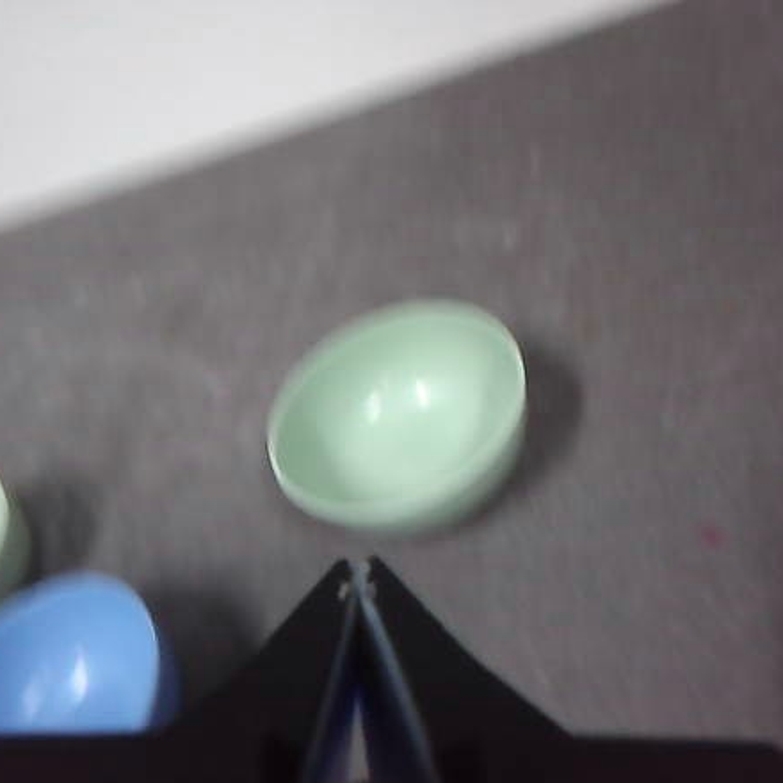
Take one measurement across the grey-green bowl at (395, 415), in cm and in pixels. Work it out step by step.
Actual size ≈ 13.3 cm
Opposite edges: (268, 437), (527, 400)
Size in pixels = √((527 - 268)² + (437 - 400)²) = 262 px
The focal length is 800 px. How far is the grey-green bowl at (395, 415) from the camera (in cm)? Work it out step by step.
Distance = focal length × actual size / size in pixels = 800 × 13.3 / 262 = 40.6 cm
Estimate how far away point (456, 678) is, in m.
0.09
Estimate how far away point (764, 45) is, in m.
0.54
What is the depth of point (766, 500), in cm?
34.7
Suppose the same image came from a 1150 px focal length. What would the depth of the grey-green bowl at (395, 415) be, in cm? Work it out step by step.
Distance = focal length × actual size / size in pixels = 1150 × 13.3 / 262 = 58.4 cm
